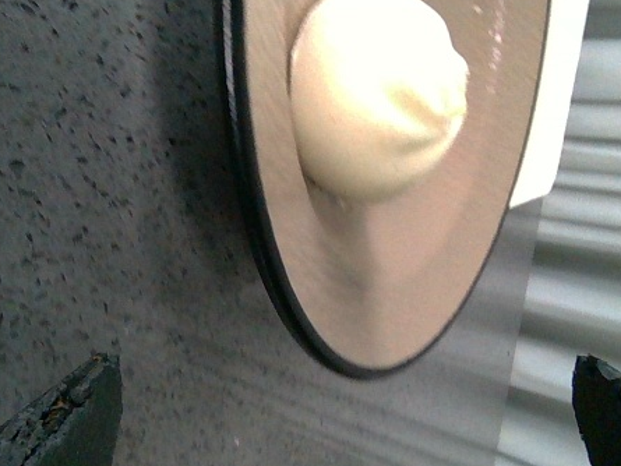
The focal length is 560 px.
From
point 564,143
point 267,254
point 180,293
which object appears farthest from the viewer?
point 564,143

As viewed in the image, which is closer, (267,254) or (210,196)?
(267,254)

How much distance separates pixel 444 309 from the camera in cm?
21.9

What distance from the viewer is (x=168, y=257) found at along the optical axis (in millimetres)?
154

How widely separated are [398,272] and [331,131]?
8.2 cm

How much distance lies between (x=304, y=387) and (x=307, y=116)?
0.138 m

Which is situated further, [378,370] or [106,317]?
[378,370]

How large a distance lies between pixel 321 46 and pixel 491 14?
0.145 meters

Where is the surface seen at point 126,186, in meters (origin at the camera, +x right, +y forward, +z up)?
(-0.046, 0.138, 0.012)

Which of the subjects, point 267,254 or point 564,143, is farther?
point 564,143

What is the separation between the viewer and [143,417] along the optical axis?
0.156 meters

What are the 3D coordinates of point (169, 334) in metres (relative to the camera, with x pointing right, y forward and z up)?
(-0.041, 0.159, -0.029)

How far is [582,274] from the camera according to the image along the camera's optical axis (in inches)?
24.99

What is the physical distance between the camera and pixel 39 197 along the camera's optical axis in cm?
11.9

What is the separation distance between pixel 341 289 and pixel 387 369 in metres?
0.038

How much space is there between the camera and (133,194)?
14.0 centimetres

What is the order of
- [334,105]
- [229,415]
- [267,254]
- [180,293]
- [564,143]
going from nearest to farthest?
[267,254]
[334,105]
[180,293]
[229,415]
[564,143]

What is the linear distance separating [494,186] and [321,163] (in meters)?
0.145

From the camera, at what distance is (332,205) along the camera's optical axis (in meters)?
0.170

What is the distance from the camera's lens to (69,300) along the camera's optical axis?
5.09 inches

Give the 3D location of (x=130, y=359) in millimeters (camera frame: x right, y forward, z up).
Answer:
(-49, 148, -34)

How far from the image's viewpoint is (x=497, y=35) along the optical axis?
0.249m

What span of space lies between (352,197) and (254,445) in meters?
0.114
